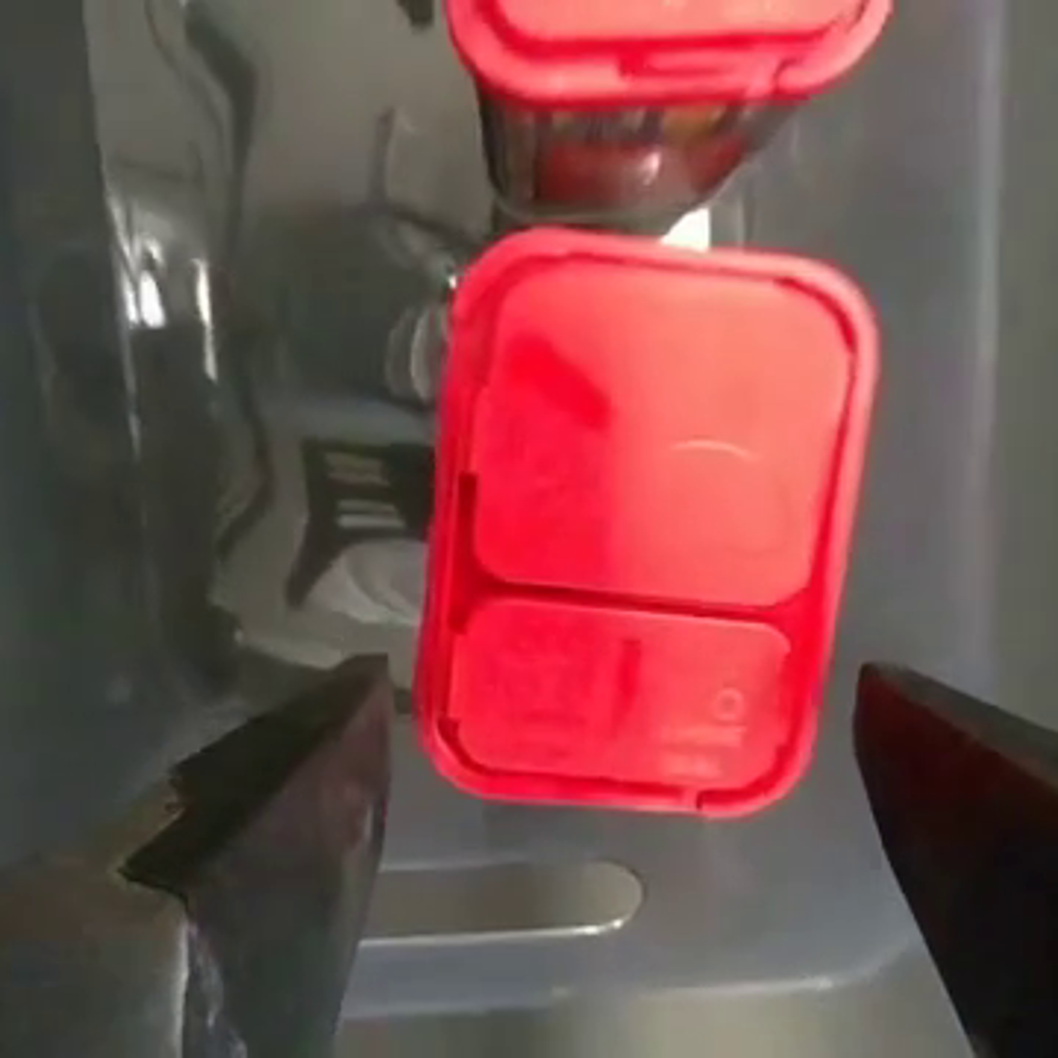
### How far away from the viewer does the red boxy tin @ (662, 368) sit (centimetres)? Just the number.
10.4

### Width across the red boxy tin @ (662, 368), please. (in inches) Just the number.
1.8

